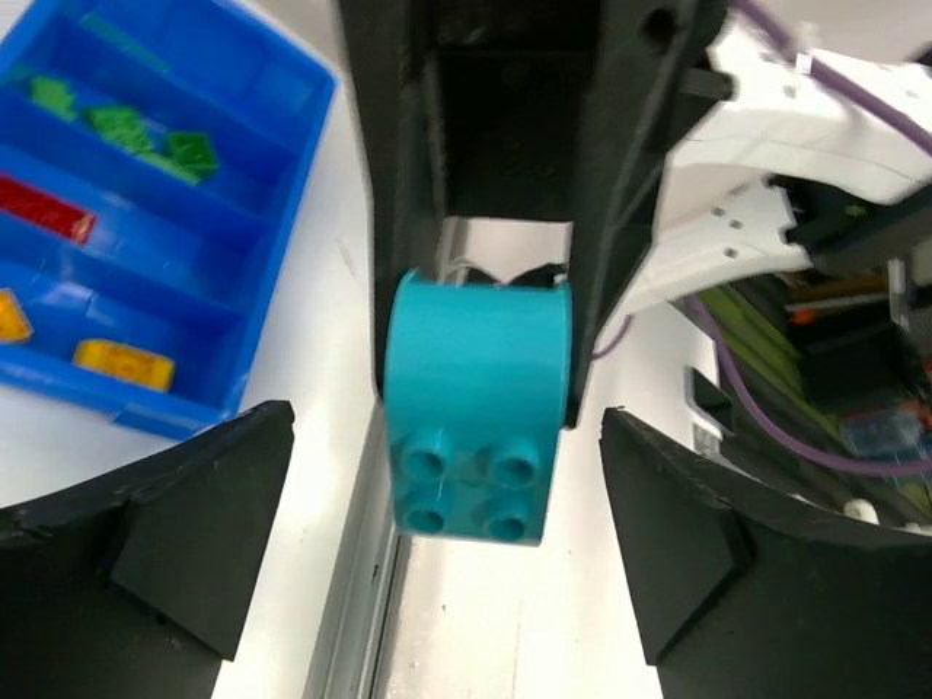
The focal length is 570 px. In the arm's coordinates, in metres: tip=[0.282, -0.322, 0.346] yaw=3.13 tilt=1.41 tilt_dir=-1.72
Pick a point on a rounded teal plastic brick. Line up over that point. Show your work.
Rounded teal plastic brick: pixel (478, 408)
Where the gripper would land: (442, 418)
Offset right in the image ≈ -0.022 m (measured parallel to the ground, though from here the point appears right of the landing spot)
Offset up in the image ≈ -0.015 m
Image right, in the arm's axes = (cos(yaw), sin(yaw)) = (cos(3.13), sin(3.13)) = (-1.000, 0.012)
Image up, in the arm's axes = (-sin(yaw), cos(yaw)) = (-0.012, -1.000)
Move = offset right · image right + offset up · image up = -0.022 · (-1.000, 0.012) + (-0.015) · (-0.012, -1.000) = (0.022, 0.015) m
New position = tip + move = (0.282, -0.322) + (0.022, 0.015) = (0.304, -0.307) m
Distance to move = √(0.022² + 0.015²) = 0.027 m
Lined up before the move (within 0.02 m)? 0.027 ≥ 0.02, so no
